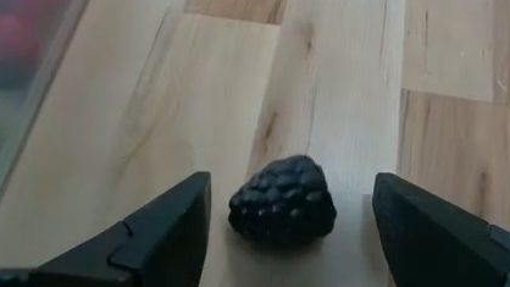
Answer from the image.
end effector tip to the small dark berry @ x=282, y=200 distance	1.3 cm
